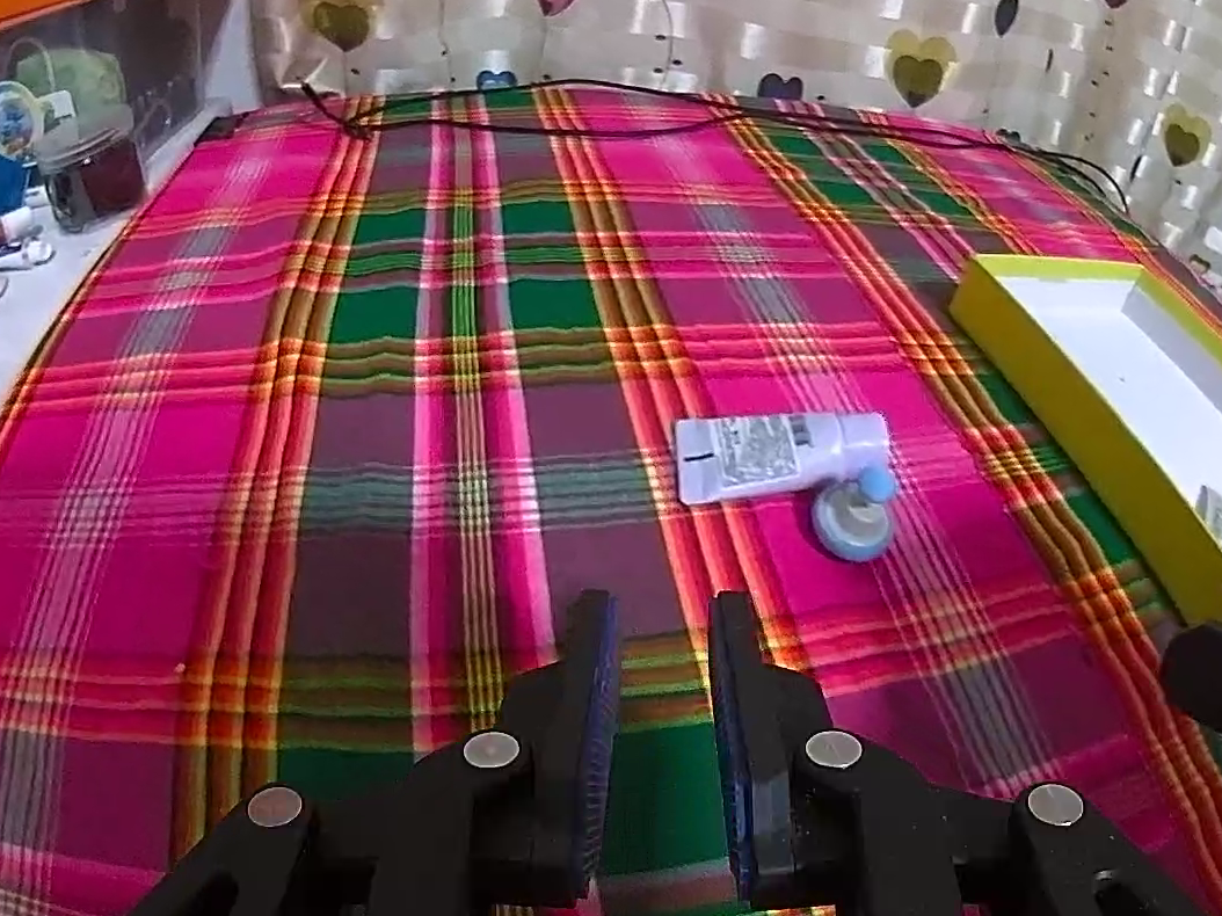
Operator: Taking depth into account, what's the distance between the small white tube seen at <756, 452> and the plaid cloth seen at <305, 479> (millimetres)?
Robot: 148 millimetres
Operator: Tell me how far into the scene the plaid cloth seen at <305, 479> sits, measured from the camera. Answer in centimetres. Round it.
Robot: 21 centimetres
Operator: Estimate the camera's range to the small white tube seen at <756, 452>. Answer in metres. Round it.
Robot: 0.23 metres
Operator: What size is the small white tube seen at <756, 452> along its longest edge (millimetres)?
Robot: 70 millimetres
